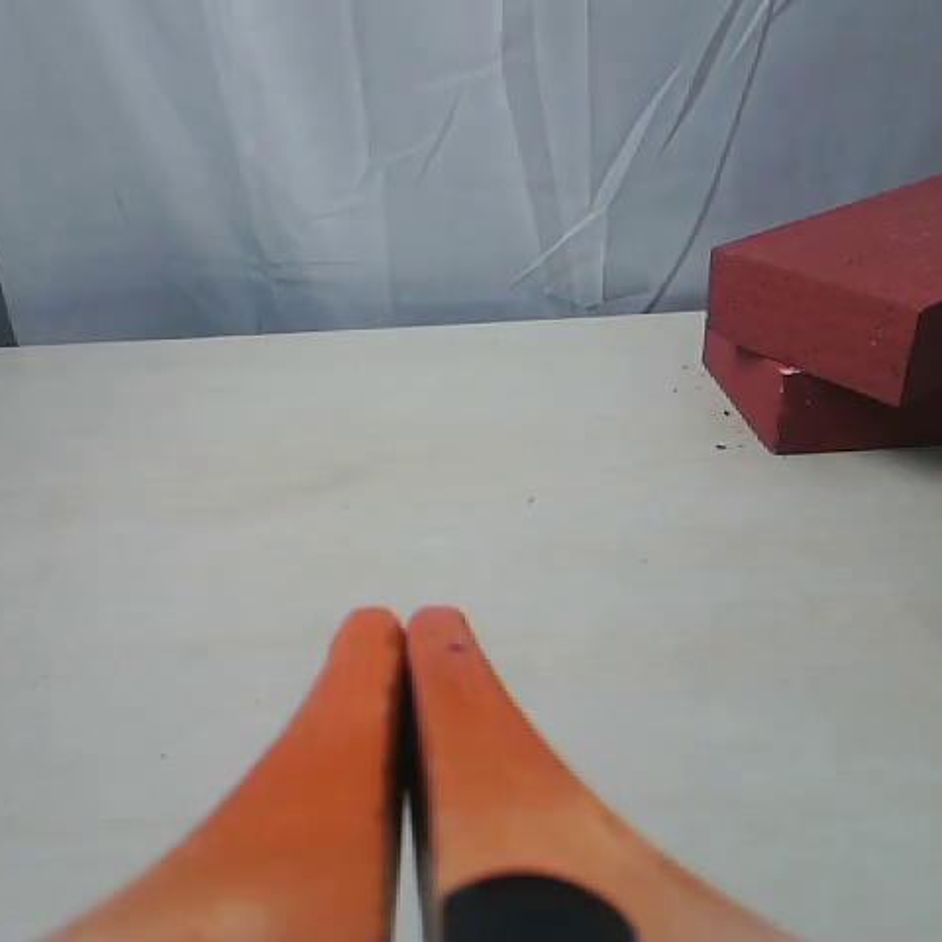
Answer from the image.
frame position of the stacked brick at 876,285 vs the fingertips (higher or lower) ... Higher.
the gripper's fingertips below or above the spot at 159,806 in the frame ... Above.
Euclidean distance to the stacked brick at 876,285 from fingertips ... 426 millimetres.
